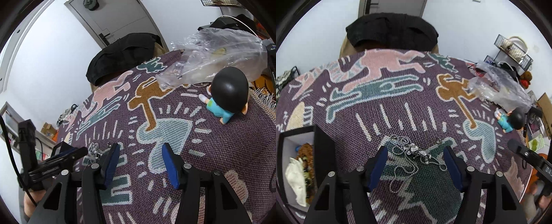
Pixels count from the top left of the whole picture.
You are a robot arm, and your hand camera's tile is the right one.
How far away from the viewer does the patterned purple cloth at (x=396, y=110) sit (millimeters)? A rough figure will do. Just the number. -> 195
Camera-to-black garment at (x=393, y=29) range (millimeters)? A rough figure will do. Just the number. -> 361
Where along the depth axis is the spot at pixel (x=422, y=201), counting from the camera (millimeters)? A rough figure will do. Just the number. -> 119
Which one is closer up, the spot at pixel (x=443, y=206) or the spot at pixel (x=330, y=96)? -> spot at pixel (x=443, y=206)
Can you tell how far the spot at pixel (x=365, y=168) is from the camera (millimeters)? A rough figure will do. Just the number. -> 76
